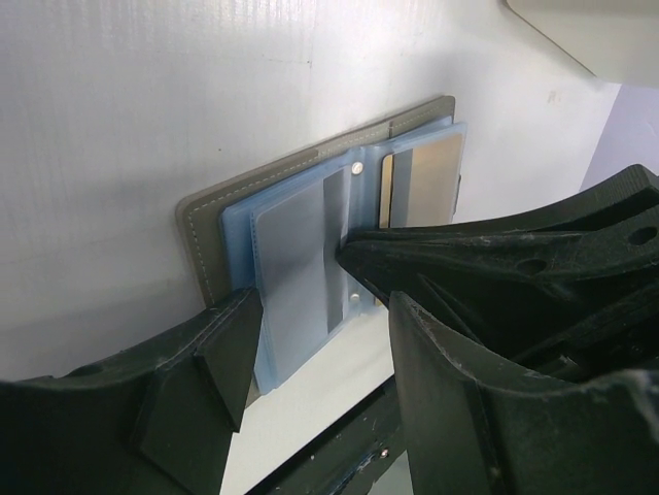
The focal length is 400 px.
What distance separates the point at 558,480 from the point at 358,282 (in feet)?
0.527

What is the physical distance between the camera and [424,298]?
17.0 centimetres

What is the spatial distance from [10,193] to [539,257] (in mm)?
158

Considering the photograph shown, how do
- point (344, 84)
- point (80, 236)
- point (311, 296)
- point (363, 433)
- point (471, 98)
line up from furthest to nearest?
1. point (363, 433)
2. point (471, 98)
3. point (311, 296)
4. point (344, 84)
5. point (80, 236)

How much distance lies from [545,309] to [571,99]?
1.069 ft

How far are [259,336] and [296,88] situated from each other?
0.317 ft

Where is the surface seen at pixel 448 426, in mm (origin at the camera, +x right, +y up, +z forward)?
(21, -32, 73)

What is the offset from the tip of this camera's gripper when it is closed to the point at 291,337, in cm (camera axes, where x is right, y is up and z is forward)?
(-1.4, -2.2, 3.1)

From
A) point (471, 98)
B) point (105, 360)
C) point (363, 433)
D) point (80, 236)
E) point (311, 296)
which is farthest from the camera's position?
point (363, 433)

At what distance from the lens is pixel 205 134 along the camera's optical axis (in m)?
0.119

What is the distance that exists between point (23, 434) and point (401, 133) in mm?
177

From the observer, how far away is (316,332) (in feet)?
0.640

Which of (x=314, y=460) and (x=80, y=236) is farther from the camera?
(x=314, y=460)

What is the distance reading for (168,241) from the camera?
0.407 ft

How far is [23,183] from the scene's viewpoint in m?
0.091

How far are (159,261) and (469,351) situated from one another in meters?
0.093

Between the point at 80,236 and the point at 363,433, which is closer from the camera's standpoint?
the point at 80,236

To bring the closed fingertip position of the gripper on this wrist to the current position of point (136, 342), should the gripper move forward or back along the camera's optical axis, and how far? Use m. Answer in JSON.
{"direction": "back", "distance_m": 0.020}

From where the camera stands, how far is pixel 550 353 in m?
0.147

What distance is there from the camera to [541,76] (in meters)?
0.300

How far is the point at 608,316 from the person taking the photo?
13.1cm

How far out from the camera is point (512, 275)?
0.145 metres

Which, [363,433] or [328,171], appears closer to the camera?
[328,171]

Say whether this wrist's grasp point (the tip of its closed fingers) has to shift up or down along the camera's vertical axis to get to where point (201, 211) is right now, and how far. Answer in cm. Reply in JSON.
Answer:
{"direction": "up", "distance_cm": 2.9}

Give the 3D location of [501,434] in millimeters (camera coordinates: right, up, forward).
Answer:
(23, -25, 54)

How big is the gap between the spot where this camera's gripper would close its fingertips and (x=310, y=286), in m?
0.028

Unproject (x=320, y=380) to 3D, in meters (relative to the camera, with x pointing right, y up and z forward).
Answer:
(-0.008, -0.074, 0.231)
